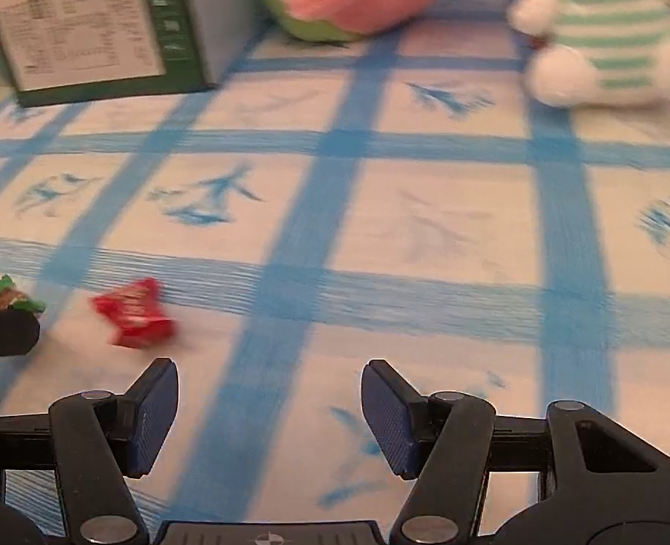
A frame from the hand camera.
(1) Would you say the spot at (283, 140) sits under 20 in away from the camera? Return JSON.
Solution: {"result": true}
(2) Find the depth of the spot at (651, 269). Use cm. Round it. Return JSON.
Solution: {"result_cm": 21}
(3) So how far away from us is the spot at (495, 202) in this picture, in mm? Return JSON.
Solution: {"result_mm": 249}
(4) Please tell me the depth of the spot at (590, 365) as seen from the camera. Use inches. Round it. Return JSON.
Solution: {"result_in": 7}
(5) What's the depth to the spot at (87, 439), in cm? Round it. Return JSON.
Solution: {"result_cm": 8}
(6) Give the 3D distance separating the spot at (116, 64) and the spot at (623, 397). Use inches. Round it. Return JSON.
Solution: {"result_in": 15}
